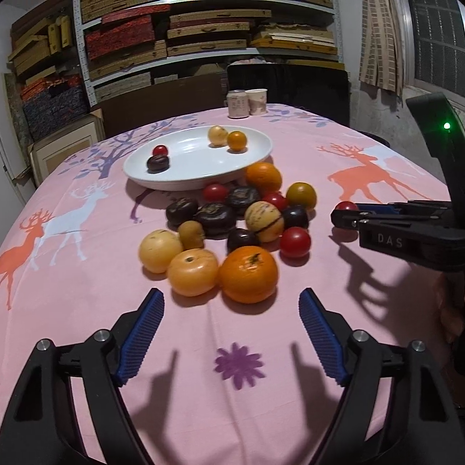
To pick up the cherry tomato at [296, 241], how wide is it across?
1.1 inches
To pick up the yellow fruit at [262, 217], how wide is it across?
1.6 inches
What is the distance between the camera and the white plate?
14.3 inches
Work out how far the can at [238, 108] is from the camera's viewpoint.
23.5 inches
